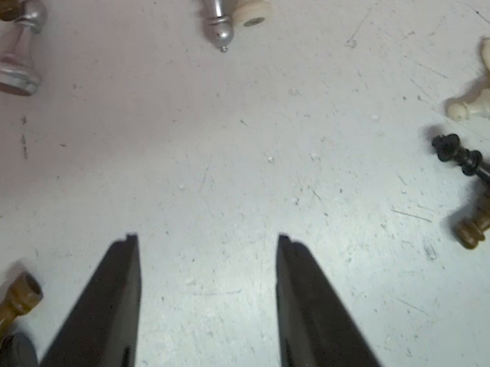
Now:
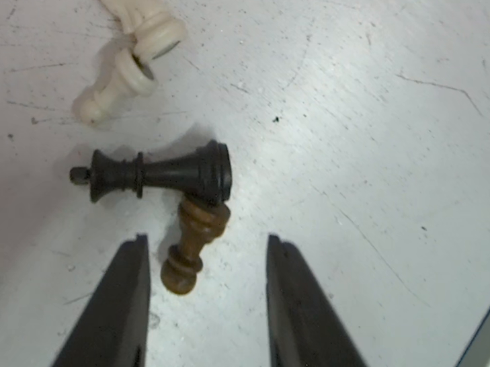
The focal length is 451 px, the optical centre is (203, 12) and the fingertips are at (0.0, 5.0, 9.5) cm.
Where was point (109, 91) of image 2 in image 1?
[475, 107]
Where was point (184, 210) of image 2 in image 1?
out of view
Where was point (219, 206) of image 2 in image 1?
out of view
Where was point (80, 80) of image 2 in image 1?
[450, 91]
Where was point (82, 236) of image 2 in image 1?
[416, 178]
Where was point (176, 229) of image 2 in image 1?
[472, 208]
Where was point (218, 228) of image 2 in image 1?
out of view
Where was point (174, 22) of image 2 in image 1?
out of view
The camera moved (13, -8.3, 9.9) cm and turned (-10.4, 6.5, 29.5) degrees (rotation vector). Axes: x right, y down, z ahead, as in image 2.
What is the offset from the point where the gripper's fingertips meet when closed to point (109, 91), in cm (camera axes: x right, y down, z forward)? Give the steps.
Match in image 1: (475, 107)
Lens distortion: small
Corrected for the turn = (475, 107) rotated by (10.4, -6.5, -29.5) degrees = (403, -101)
Shift in x = 403 - 109 = 294 px
Pixels from centre = 403 - 203 = 200 px
Depth = (focal length * move right - pixels from centre * move ahead) / shift = (451 * 13 - 200 * 9.9) / 294 = (5863 - 1980) / 294 = 3883 / 294 = 13.2 cm
Right of the camera ≈ -2.8 cm
Down from the camera ≈ 2.1 cm
Offset = (right, down, depth) - fingertips = (-2.8, 2.1, 13.2) - (0.0, 5.0, 9.5) = (-2.8, -2.9, 3.7) cm
If I closed now, would that point be between the fingertips? no
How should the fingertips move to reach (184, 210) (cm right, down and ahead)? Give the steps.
Match in image 1: out of view, so can't triangulate
Estimated depth ≈ 13.5 cm
Right of the camera ≈ -0.6 cm
Down from the camera ≈ 5.6 cm
Offset = (right, down, depth) - fingertips = (-0.6, 5.6, 13.5) - (0.0, 5.0, 9.5) = (-0.6, 0.6, 4.0) cm
If I closed now, would that point be between the fingertips? no
